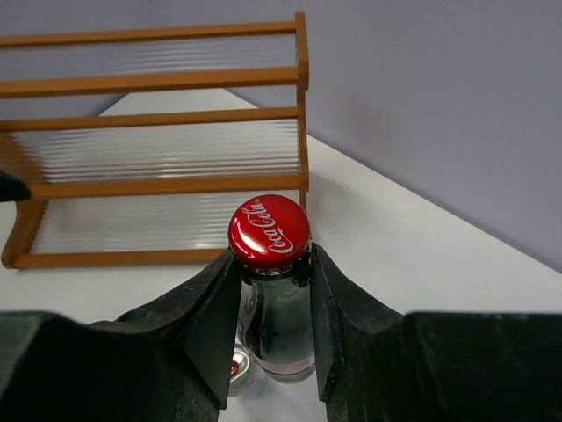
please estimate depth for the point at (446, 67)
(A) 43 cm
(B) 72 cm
A
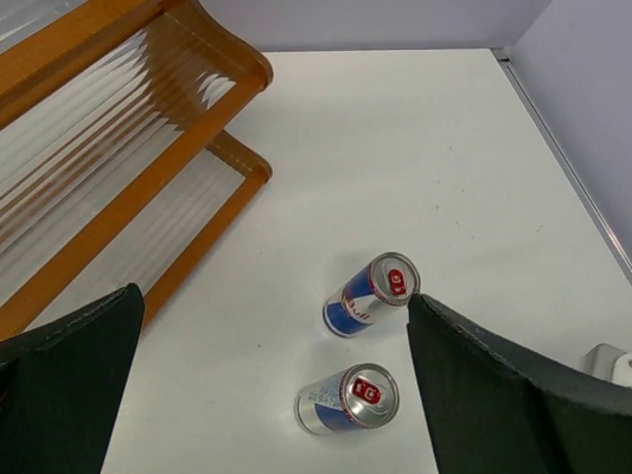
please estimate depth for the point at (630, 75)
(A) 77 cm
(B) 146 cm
A
